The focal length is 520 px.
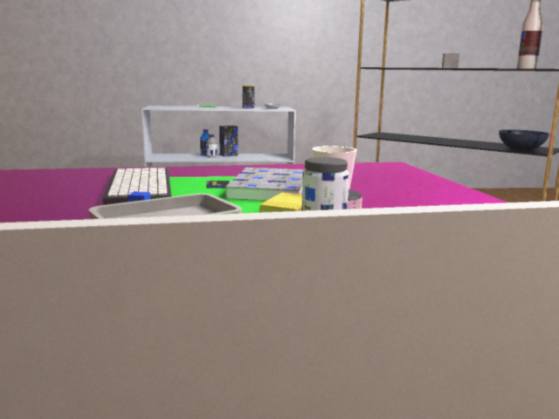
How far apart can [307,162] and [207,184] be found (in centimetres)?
41.8

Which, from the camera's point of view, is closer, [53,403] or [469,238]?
[53,403]

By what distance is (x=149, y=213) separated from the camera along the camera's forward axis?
92.5 centimetres

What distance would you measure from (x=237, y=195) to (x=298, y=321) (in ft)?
1.969

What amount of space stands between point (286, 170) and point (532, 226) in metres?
0.769

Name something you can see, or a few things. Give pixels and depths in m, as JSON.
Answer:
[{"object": "book", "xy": [264, 183], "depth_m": 1.077}, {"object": "keyboard", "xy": [137, 182], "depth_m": 1.109}, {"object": "jar", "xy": [325, 184], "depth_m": 0.806}]

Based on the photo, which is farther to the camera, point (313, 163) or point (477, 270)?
point (313, 163)

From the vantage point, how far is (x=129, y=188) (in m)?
1.072

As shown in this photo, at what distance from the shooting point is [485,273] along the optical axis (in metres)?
0.502

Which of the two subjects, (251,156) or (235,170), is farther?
(251,156)

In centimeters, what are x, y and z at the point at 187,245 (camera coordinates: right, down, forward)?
(-7.7, 3.0, 43.3)

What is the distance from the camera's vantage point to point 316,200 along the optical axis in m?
0.816

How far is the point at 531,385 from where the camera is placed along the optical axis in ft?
1.808

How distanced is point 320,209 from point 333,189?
36 millimetres

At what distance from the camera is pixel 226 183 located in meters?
1.192

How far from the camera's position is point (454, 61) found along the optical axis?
5.832 ft

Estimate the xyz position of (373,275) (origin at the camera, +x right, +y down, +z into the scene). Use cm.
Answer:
(8.7, 6.1, 47.7)

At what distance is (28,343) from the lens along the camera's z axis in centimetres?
42.6
